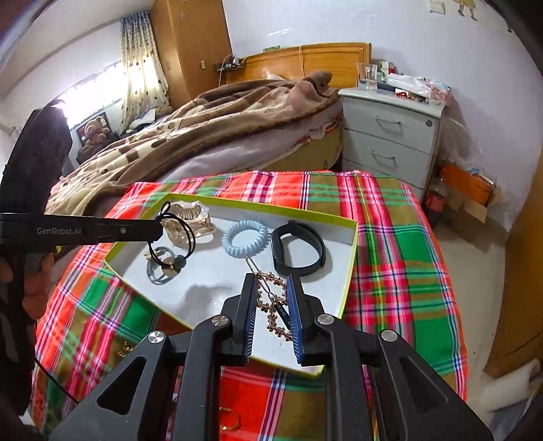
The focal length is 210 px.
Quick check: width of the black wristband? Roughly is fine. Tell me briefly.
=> Somewhere near 5 cm.
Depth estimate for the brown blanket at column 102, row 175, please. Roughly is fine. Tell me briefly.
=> Close to 67 cm.
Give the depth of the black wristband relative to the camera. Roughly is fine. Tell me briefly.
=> 23 cm.
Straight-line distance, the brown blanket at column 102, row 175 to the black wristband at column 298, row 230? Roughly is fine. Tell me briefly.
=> Approximately 90 cm.
